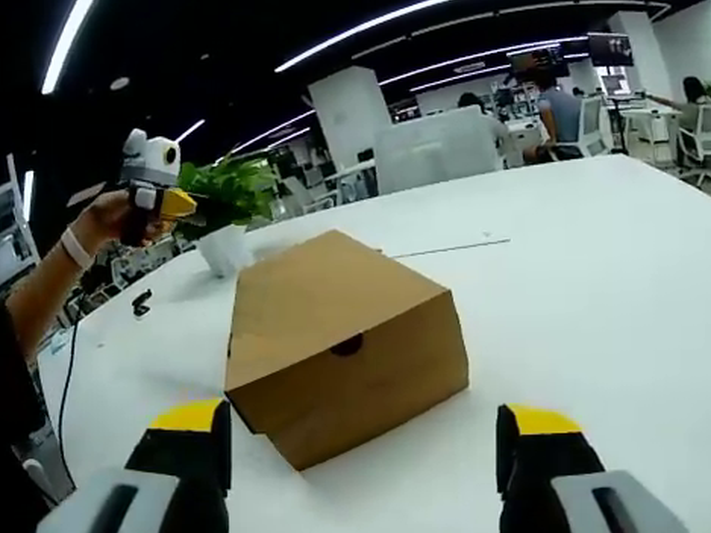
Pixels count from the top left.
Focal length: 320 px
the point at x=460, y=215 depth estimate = 25 inches.
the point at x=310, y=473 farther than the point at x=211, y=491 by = 6 inches.
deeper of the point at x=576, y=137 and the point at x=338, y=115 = The point at x=338, y=115.
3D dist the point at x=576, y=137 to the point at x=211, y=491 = 117 inches.
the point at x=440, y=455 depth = 8 inches.
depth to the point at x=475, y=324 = 12 inches.
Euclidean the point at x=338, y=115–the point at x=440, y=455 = 203 inches.
